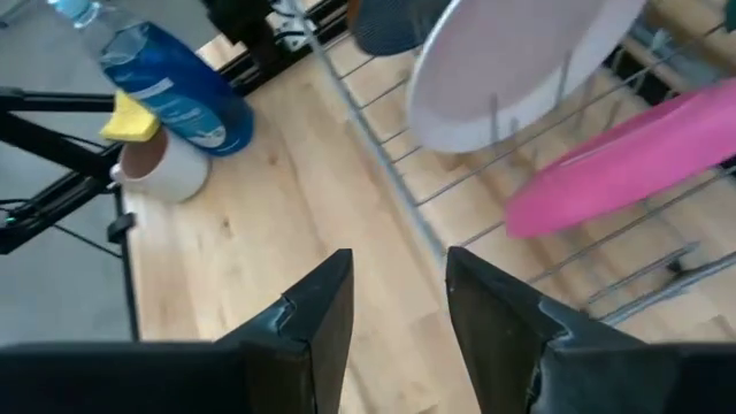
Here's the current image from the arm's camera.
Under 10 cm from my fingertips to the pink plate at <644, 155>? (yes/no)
No
